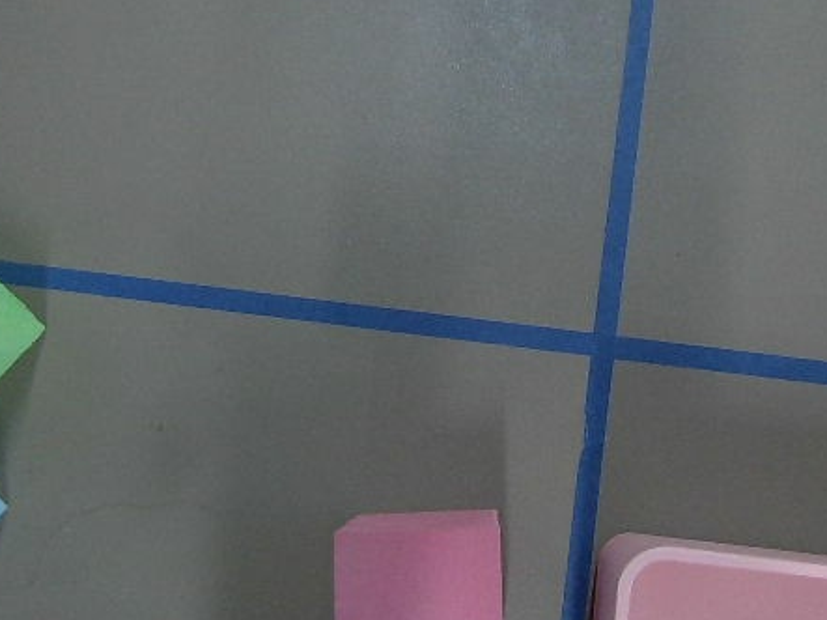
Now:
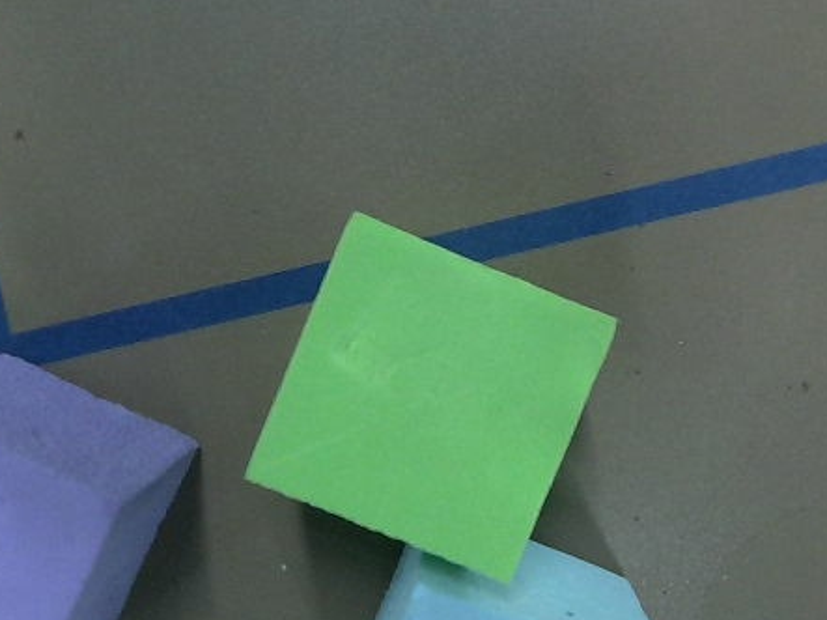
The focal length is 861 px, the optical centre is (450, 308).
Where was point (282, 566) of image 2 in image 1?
out of view
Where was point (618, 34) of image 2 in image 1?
[134, 186]
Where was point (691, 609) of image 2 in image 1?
[39, 541]
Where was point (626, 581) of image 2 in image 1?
[4, 505]
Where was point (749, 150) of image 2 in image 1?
[180, 277]
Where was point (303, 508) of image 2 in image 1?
out of view
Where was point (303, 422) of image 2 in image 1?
out of view
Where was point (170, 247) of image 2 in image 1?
out of view
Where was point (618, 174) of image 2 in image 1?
[102, 263]
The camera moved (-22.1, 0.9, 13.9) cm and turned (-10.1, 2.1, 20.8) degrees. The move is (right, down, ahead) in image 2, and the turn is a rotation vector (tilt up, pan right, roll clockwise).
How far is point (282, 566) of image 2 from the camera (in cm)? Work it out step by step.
Match in image 1: out of view, so can't triangulate
Estimated depth ≈ 23.8 cm
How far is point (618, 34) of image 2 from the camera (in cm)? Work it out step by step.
Match in image 1: (134, 186)
Lens distortion: small
Corrected for the turn = (134, 186) rotated by (10.1, -2.1, -20.8) degrees = (37, 160)
Parallax in x = 37 - 618 = -581 px
Pixels from centre = 37 - 450 = -413 px
Depth = (focal length · move right - pixels from centre · move ahead) / parallax = (861 · (-22.1) - (-413) · 13.9) / (-581) = (-19028.1 - (-5740.7)) / (-581) = -13287.4 / (-581) = 22.9 cm
